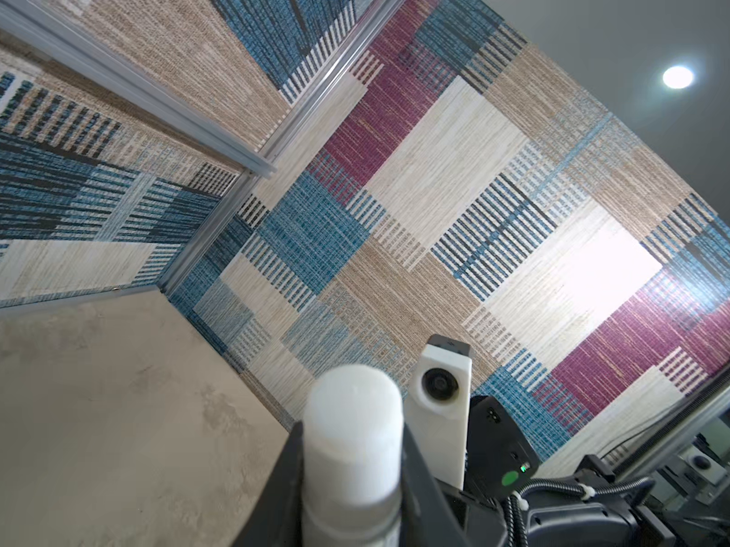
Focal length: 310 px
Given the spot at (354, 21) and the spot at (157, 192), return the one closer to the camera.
Out of the spot at (354, 21) and the spot at (157, 192), closest to the camera is the spot at (157, 192).
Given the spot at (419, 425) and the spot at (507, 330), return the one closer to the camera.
Out of the spot at (419, 425) and the spot at (507, 330), closest to the camera is the spot at (419, 425).
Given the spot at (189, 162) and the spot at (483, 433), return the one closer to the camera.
Out of the spot at (189, 162) and the spot at (483, 433), closest to the camera is the spot at (483, 433).
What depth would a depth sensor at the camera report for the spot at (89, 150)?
Looking through the camera, the spot at (89, 150) is about 396 millimetres away.
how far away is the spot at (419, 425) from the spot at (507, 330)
Taking depth into account, the spot at (507, 330) and the spot at (419, 425) are 562 millimetres apart.
